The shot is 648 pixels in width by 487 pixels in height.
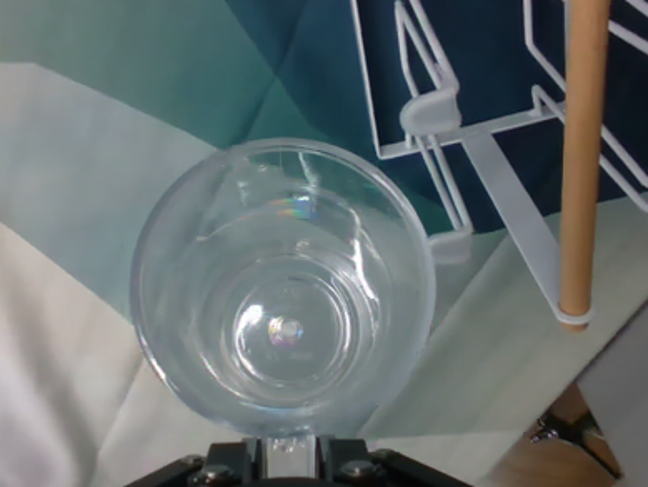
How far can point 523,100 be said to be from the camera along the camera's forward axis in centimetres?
50.0

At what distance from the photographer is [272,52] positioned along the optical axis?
45.6 cm

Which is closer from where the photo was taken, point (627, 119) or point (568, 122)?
point (568, 122)

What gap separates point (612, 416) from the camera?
0.803m

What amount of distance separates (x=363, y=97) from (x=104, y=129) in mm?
166

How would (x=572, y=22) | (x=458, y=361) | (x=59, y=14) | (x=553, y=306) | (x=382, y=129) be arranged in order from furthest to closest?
(x=458, y=361) > (x=382, y=129) > (x=59, y=14) > (x=553, y=306) > (x=572, y=22)

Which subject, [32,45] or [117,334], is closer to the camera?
[32,45]

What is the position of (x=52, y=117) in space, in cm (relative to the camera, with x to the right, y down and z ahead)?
(-16.8, -7.8, 46.1)

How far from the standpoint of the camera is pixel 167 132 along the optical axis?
47.8 centimetres

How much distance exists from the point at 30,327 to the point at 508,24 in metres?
0.397

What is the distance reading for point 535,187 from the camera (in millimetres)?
546

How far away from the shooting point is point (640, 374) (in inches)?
28.49

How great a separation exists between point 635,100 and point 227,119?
273 millimetres

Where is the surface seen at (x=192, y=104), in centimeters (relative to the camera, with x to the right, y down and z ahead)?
(-8.2, -8.7, 46.9)

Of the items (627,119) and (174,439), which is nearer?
(627,119)

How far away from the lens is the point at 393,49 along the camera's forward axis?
0.465 m

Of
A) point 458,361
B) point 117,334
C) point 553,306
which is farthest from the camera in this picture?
point 458,361

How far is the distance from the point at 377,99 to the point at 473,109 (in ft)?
0.215

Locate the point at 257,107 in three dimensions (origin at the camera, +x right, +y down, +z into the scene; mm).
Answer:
(-42, -86, 477)

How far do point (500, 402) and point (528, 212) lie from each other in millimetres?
311

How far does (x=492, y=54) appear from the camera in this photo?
475 millimetres

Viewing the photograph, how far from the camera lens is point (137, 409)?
62.9 cm

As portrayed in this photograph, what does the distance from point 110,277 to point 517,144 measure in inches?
11.90
